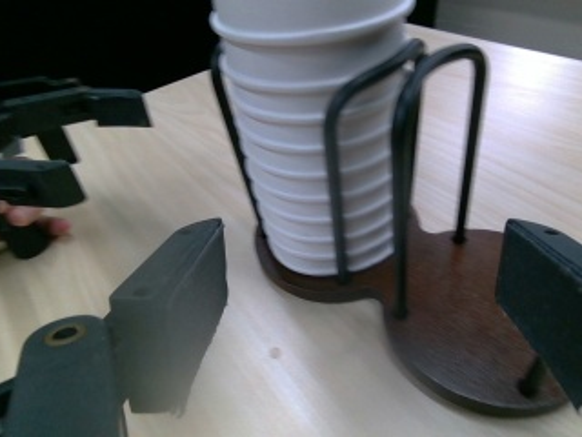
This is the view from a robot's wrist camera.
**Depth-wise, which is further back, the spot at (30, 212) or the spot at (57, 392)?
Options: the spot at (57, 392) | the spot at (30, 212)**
the spot at (30, 212)

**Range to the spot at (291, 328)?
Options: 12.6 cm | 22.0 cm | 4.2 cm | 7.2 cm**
22.0 cm

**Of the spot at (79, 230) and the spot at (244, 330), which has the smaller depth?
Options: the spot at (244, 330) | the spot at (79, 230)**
the spot at (244, 330)

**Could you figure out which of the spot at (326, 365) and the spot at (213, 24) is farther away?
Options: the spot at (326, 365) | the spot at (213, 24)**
the spot at (326, 365)

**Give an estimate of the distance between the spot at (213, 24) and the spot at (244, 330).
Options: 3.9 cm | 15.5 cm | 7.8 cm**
15.5 cm

